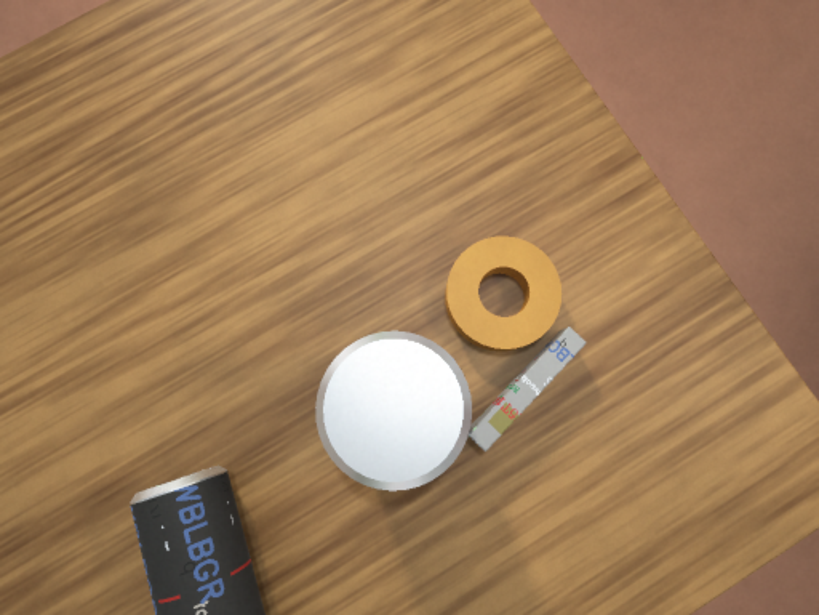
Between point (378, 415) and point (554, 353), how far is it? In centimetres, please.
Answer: 14
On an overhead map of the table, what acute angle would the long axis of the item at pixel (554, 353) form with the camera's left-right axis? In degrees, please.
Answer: 46
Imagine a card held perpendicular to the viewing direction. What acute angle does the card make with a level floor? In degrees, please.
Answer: 9
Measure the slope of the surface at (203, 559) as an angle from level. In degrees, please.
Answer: 30
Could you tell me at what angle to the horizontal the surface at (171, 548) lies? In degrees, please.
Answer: 0
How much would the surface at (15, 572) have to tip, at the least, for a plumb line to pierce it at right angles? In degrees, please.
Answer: 0
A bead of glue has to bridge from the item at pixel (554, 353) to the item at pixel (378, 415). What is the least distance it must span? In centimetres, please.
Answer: 1
